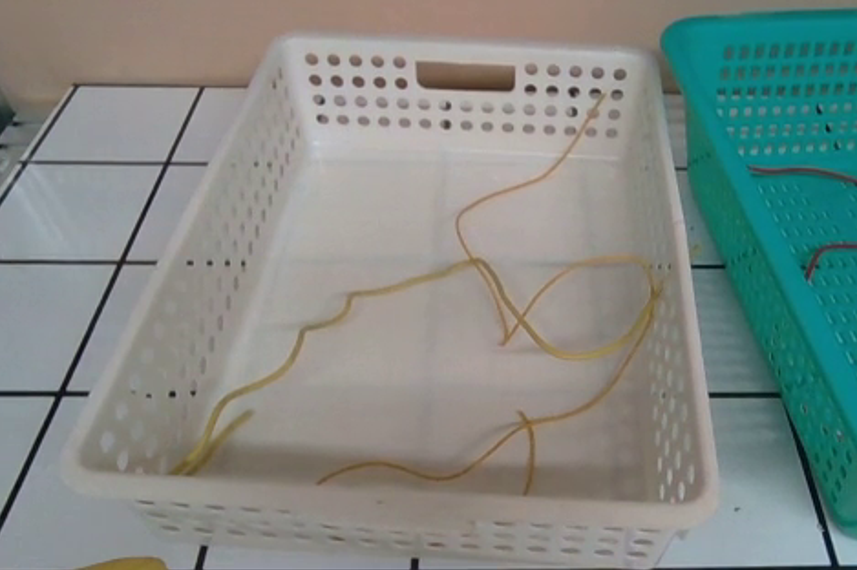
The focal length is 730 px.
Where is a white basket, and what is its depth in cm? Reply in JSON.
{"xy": [382, 521], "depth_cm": 28.5}
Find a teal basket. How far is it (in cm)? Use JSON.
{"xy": [801, 72], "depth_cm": 48.5}
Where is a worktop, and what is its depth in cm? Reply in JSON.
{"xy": [123, 183], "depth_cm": 50.1}
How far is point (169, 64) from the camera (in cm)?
56.4
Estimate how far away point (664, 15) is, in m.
0.549
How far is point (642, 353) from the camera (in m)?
0.407
